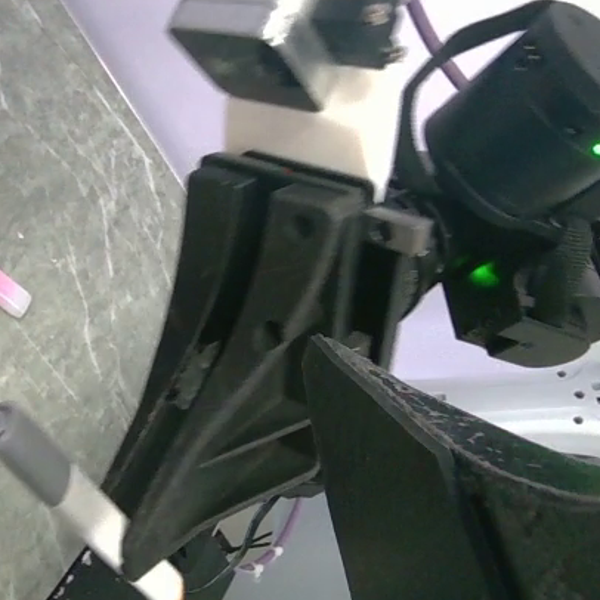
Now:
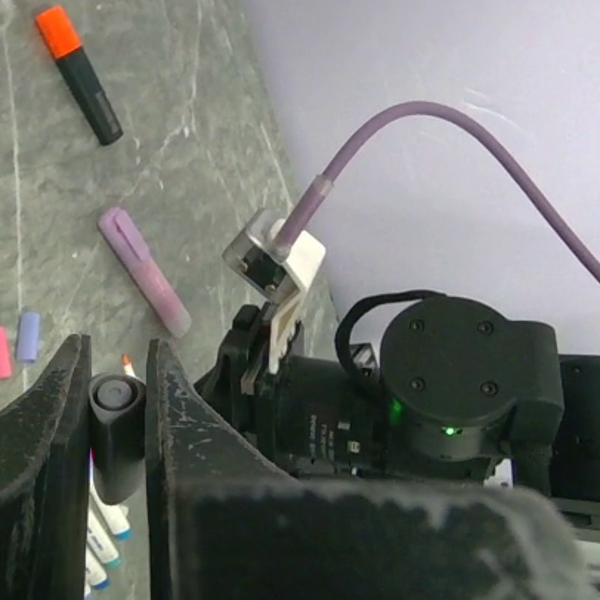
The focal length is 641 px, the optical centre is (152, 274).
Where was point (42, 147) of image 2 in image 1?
out of view
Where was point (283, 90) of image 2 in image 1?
[118, 51]
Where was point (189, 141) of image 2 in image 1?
[1, 118]
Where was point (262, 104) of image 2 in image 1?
[91, 68]
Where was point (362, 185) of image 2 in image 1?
[221, 123]
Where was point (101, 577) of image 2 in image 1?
out of view
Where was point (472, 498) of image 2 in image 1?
on the gripper
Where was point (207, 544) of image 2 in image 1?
on the gripper
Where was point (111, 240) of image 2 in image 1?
out of view
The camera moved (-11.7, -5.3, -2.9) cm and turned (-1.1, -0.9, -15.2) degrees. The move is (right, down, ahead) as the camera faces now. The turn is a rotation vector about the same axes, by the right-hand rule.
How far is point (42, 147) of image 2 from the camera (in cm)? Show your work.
Same point in image 1: out of view, so can't triangulate
Depth ≈ 44.5 cm
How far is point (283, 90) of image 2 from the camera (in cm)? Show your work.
Same point in image 1: (118, 51)
Lens distortion: small
Without the rotation = (118, 51) rotated by (1.1, 0.9, 15.2) degrees = (189, 37)
Parallax in x = 189 - 283 = -94 px
Pixels from centre = 189 - 152 = 37 px
Depth = (focal length · move right - pixels from centre · move ahead) / parallax = (641 · (-11.7) - 37 · (-2.9)) / (-94) = (-7499.7 - (-107.3)) / (-94) = -7392.4 / (-94) = 78.6 cm
